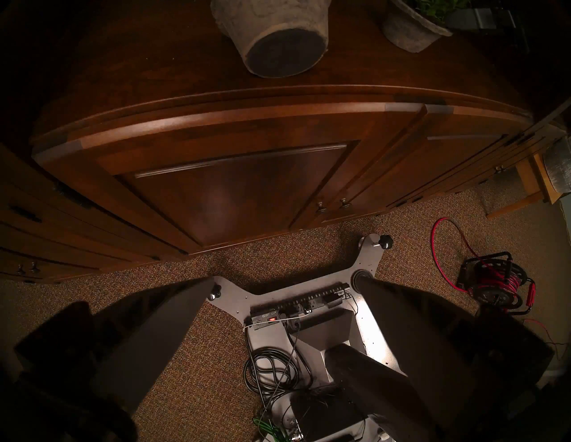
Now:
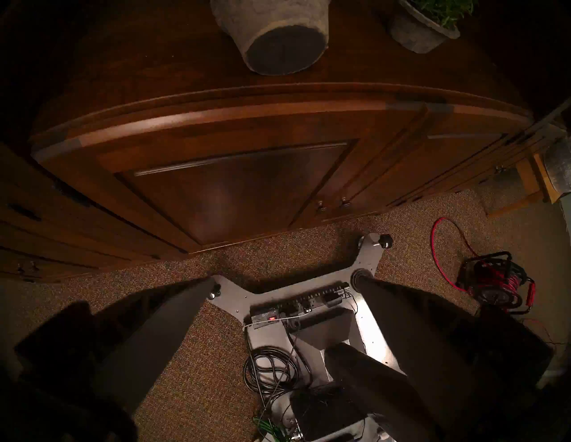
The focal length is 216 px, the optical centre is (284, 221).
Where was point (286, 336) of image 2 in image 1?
[286, 337]
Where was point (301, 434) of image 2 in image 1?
[301, 435]
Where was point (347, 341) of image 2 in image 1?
[347, 342]
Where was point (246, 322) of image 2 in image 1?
[247, 323]
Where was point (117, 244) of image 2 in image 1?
[118, 245]
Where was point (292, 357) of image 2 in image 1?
[293, 357]
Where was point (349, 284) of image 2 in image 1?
[349, 285]
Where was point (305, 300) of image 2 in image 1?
[306, 301]
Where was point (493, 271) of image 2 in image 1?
[493, 271]
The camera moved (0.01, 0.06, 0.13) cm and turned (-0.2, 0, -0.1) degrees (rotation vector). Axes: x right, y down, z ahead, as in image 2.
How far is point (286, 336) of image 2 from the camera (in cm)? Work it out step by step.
In image 1: (286, 337)
Lens distortion: small
Corrected for the turn = (286, 337) rotated by (0.2, 0, 0.1) degrees = (286, 336)
Shift in x = 286 − 286 = 0 px, too small to triangulate
Estimated depth ≈ 71.7 cm
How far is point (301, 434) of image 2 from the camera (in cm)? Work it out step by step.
In image 1: (301, 435)
Lens distortion: too large to triangulate
Estimated depth ≈ 48.3 cm
